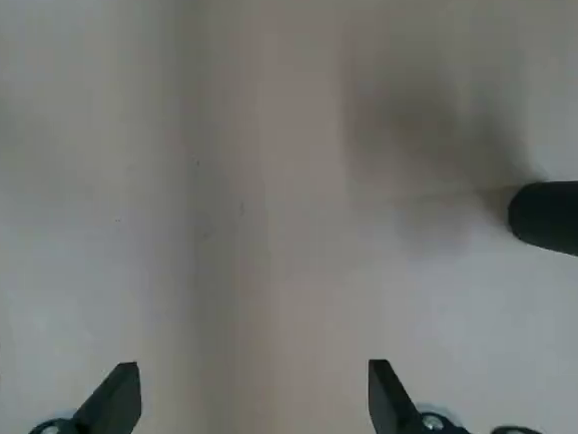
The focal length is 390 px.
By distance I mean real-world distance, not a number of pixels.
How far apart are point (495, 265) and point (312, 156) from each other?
1.064 ft

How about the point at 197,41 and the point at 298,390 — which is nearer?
the point at 197,41

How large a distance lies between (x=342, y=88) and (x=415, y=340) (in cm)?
40.0

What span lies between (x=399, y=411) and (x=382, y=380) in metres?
0.019

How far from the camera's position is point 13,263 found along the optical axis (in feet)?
1.947

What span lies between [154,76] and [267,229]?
283 millimetres

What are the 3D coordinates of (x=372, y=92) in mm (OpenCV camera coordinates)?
(122, -182, 577)

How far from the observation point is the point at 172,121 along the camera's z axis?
58.0 centimetres

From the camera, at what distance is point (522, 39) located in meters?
0.572

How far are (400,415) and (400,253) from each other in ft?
1.669

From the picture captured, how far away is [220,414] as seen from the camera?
61.2cm

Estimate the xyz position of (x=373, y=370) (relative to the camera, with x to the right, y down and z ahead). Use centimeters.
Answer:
(3.0, 5.4, 13.6)

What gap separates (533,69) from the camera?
574 millimetres

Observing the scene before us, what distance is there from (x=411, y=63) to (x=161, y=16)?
1.221ft

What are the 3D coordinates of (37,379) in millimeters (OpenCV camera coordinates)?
(-408, 263, 606)

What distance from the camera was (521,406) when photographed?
1.999 feet

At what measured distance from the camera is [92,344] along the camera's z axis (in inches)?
23.72

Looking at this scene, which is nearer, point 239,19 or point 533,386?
point 239,19

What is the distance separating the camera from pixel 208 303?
60.0 centimetres

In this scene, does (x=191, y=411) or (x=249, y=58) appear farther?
(x=191, y=411)

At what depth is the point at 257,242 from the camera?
593 mm
